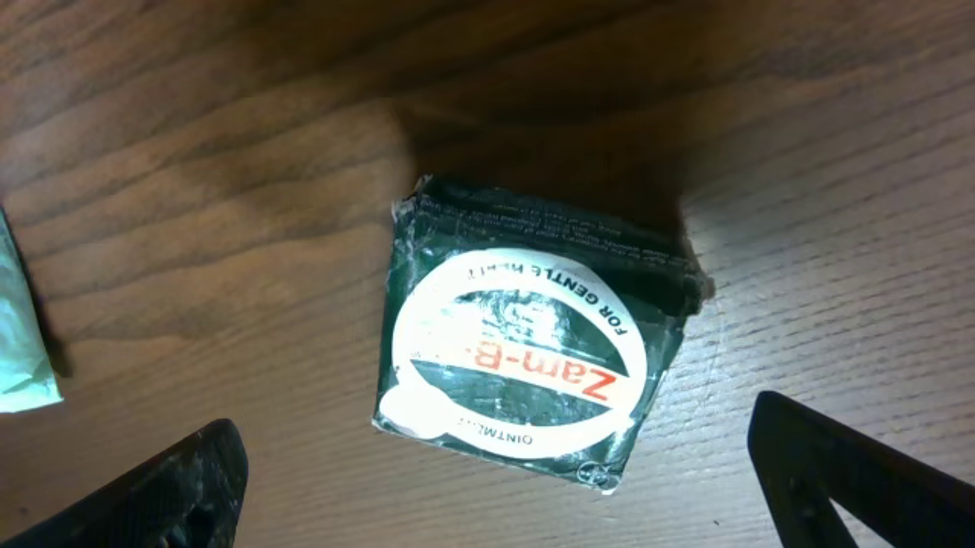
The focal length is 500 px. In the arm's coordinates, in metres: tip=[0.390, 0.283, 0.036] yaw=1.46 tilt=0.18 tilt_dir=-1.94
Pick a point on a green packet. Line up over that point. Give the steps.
Green packet: pixel (543, 296)
Where the gripper would land: (496, 397)
Offset right in the image ≈ 0.009 m
Offset up in the image ≈ 0.026 m
Image right, in the arm's axes = (cos(yaw), sin(yaw)) = (cos(1.46), sin(1.46)) = (0.111, 0.994)
Image up, in the arm's axes = (-sin(yaw), cos(yaw)) = (-0.994, 0.111)
Move = offset right * image right + offset up * image up = 0.009 * (0.111, 0.994) + 0.026 * (-0.994, 0.111) = (-0.025, 0.012) m
Target = tip + move = (0.390, 0.283) + (-0.025, 0.012) = (0.365, 0.295) m
Distance to move = sqrt((-0.025)^2 + 0.012^2) = 0.028 m
Already lined up (within 0.02 m)? 0.028 >= 0.02, so no
